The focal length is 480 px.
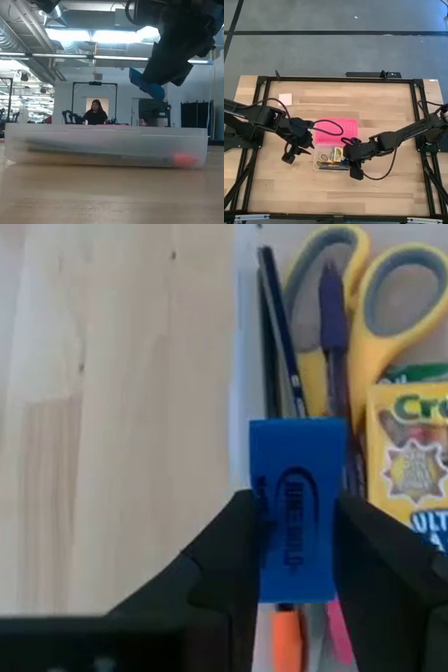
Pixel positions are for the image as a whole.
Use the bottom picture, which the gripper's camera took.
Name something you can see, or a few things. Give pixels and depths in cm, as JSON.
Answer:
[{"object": "dark pen", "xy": [277, 331], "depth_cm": 19.9}]

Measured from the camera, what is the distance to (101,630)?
0.115ft

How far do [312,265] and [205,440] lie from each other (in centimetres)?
9.6

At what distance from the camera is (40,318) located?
27.1 centimetres

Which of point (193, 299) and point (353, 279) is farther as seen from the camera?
point (193, 299)

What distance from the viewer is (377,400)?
16.4cm

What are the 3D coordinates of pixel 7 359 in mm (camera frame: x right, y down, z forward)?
(-120, -50, 271)

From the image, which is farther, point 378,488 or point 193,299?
point 193,299

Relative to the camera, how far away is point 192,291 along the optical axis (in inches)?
9.50

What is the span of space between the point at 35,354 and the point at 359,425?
18.4 cm

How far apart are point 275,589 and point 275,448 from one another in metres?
0.034

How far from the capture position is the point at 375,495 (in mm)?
156

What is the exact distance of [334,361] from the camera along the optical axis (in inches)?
7.45

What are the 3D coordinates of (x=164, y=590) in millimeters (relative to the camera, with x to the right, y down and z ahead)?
(-8, 18, 62)

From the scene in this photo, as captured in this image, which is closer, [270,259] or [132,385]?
[270,259]

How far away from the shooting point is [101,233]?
27.2cm

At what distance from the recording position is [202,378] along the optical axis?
22.7cm

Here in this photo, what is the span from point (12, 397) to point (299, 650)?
0.196 m
